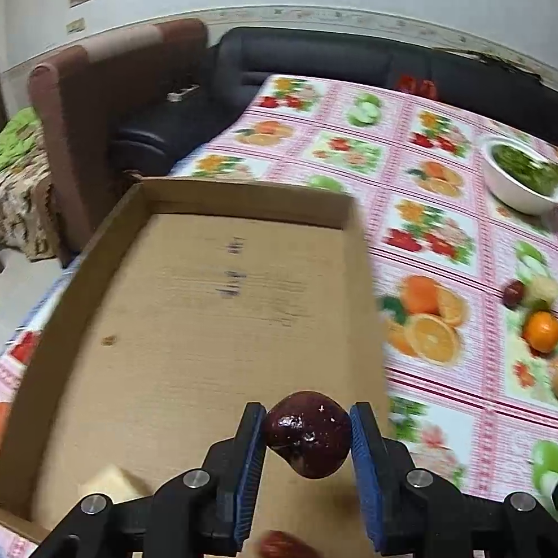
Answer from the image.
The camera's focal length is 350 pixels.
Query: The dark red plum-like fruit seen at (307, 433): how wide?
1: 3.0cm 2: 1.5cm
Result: 1
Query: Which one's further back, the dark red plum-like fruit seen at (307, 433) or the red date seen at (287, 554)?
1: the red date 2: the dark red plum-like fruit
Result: 1
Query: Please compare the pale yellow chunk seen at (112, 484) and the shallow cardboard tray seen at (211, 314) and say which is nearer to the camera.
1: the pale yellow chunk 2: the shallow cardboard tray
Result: 1
